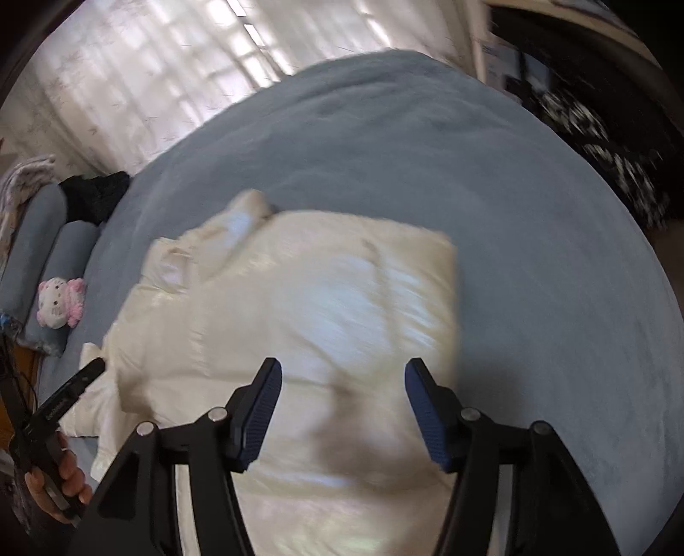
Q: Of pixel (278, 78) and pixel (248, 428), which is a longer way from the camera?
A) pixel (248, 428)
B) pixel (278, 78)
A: B)
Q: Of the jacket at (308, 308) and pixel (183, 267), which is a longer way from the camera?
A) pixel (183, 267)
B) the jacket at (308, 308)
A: A)
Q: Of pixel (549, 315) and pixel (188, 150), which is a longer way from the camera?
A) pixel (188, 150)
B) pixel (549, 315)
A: A)
